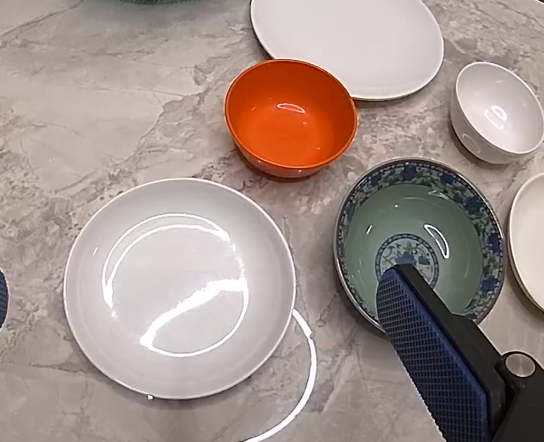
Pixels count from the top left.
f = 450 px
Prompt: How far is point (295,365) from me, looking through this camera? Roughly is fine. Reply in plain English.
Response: It's 39 centimetres away.

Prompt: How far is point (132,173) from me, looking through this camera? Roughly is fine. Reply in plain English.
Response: It's 44 centimetres away.

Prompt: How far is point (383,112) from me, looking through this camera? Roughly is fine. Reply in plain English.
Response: It's 51 centimetres away.

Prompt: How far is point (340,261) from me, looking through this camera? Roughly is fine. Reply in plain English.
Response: It's 39 centimetres away.

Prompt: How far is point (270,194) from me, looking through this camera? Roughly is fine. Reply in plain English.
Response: It's 45 centimetres away.

